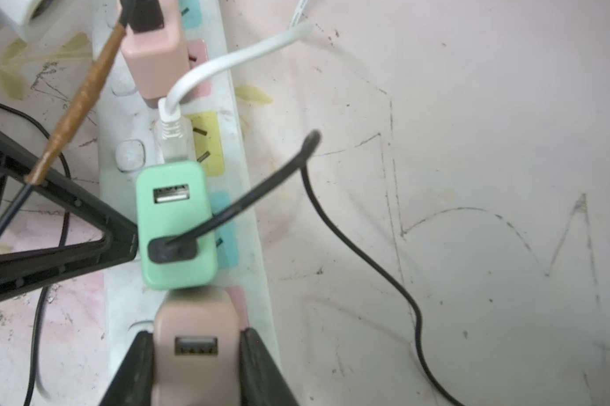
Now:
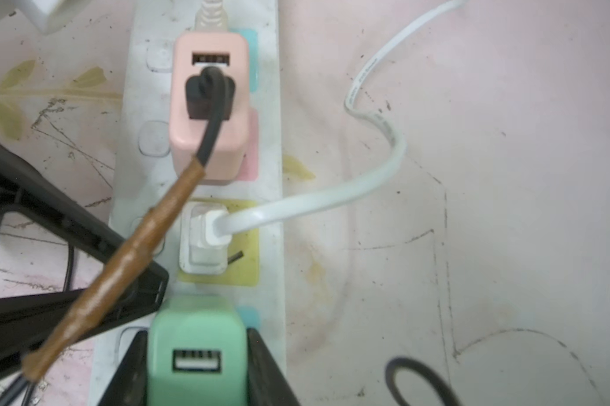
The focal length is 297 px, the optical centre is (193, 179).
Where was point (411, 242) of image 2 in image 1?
[360, 145]
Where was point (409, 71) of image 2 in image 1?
[355, 0]
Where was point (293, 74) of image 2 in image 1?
[249, 16]
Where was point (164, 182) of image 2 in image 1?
[137, 112]
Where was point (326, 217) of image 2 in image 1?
[284, 133]
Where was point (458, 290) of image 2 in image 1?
[404, 181]
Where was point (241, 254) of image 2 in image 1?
[208, 153]
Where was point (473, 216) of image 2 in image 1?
[416, 118]
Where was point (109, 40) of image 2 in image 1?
[89, 9]
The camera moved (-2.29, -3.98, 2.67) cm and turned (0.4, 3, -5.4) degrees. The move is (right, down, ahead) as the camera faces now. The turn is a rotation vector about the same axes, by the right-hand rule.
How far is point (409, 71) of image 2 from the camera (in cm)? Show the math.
Same point in image 1: (355, 0)
Lens distortion: small, but non-square pixels can throw off triangulation
Estimated depth ≈ 18.2 cm
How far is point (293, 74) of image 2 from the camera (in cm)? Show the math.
Same point in image 1: (249, 16)
Lens distortion: small, but non-square pixels can throw off triangulation
Estimated depth ≈ 18.1 cm
